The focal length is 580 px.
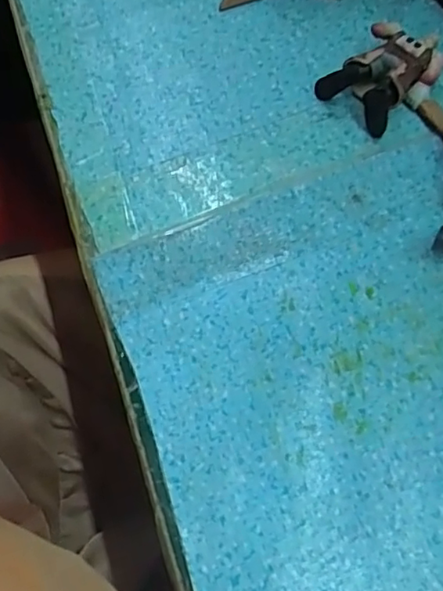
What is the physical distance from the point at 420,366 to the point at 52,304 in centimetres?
30.5

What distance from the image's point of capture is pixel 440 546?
18.8cm

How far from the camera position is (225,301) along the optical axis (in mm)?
223

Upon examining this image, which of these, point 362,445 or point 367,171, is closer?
point 362,445

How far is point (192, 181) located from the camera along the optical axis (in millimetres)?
246

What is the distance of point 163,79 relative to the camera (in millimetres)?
270

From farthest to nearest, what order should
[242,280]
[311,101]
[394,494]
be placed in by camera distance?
[311,101]
[242,280]
[394,494]

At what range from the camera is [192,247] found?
23.2cm

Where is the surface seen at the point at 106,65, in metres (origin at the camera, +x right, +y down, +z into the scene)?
(-0.055, -0.109, 0.271)

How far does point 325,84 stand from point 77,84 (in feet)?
0.372

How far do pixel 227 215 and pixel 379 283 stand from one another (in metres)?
0.067

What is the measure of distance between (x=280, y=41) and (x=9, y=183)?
23.85 inches

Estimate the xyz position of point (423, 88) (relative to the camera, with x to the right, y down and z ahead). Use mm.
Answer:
(89, -91, 255)

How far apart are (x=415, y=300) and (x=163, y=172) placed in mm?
117

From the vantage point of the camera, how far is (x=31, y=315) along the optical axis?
1.369 ft

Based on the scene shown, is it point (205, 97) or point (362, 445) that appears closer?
point (362, 445)

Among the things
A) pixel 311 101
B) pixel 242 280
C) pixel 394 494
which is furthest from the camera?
pixel 311 101

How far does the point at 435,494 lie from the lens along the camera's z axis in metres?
0.195

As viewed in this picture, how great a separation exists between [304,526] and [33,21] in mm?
261

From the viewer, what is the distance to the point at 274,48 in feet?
0.906

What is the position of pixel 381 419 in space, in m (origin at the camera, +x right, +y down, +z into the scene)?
(0.057, 0.044, 0.205)

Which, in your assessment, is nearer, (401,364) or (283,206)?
(401,364)

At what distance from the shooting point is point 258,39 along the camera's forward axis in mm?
278
